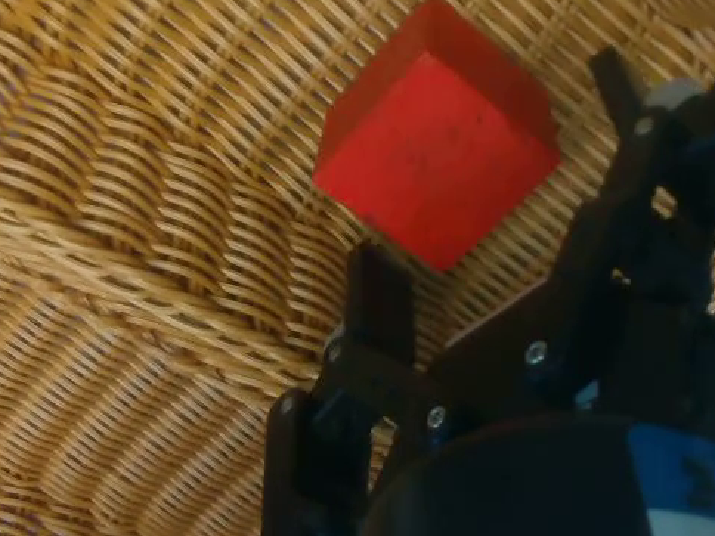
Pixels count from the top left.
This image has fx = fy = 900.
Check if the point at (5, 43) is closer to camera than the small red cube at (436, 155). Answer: no
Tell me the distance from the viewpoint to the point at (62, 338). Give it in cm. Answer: The depth is 36.2 cm.
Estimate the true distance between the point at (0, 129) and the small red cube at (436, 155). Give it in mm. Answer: It's about 129 mm.
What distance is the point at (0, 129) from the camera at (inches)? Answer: Maybe 10.6 in.
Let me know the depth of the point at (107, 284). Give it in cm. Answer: About 27.6 cm from the camera.
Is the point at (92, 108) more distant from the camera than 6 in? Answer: yes
